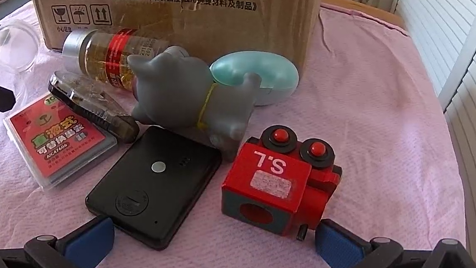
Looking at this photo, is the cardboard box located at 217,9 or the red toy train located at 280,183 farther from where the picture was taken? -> the cardboard box
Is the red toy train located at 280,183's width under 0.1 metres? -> yes
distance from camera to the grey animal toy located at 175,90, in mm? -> roughly 159 millimetres
